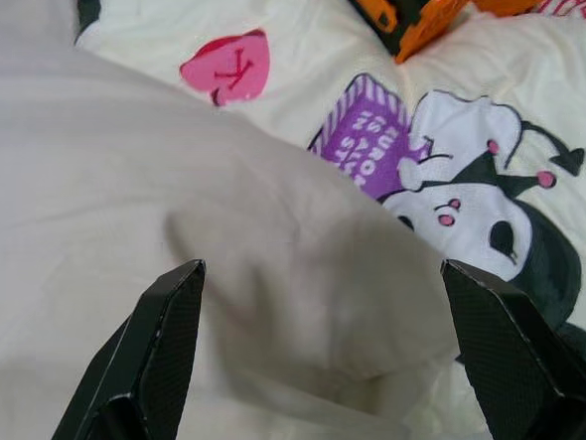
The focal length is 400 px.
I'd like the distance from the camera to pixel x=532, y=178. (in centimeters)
26.9 centimeters
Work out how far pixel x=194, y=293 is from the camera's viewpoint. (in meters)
0.102 meters
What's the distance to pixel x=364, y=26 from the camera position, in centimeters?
33.3 centimeters
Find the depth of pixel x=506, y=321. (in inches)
3.2 inches
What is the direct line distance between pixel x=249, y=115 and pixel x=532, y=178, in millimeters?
200 millimeters
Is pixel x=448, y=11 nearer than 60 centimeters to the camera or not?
Yes
